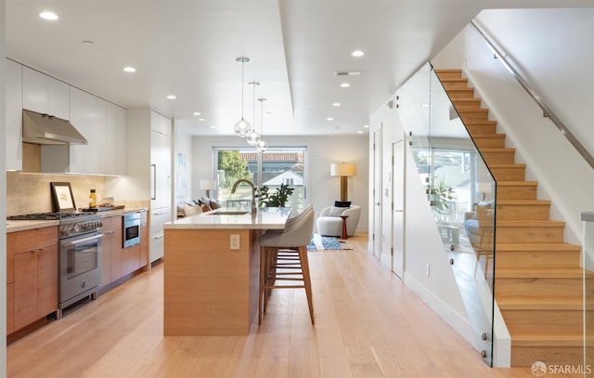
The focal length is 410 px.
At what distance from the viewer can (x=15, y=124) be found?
371 centimetres

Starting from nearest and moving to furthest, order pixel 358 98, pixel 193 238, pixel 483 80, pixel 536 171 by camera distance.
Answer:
1. pixel 193 238
2. pixel 536 171
3. pixel 483 80
4. pixel 358 98

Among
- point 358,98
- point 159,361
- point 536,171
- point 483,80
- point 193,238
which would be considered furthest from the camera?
point 358,98

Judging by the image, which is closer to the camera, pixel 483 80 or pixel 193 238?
pixel 193 238

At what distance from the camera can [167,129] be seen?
6.88m

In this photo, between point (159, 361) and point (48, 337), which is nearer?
point (159, 361)

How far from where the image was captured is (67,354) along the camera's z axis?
2.91 meters

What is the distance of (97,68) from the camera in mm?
4051

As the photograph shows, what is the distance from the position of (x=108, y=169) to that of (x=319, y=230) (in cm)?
537

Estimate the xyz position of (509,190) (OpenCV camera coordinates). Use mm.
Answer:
(1959, 17, 3762)

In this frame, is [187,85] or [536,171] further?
[187,85]

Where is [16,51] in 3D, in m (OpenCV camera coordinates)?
(-2.43, -1.19, 3.52)

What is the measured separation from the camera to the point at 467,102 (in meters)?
4.80

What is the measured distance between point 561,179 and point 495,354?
68.1 inches

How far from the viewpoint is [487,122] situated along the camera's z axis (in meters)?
4.49

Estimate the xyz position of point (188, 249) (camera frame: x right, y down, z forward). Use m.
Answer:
(-0.86, 0.48, 3.25)

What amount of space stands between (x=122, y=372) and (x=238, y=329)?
2.98 feet

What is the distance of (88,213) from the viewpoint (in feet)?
15.0

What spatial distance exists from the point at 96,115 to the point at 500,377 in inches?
202

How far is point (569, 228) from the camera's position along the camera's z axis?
3.39m

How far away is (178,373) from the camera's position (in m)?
2.58

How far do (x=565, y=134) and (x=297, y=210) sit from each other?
311 inches

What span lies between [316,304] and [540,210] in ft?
7.41
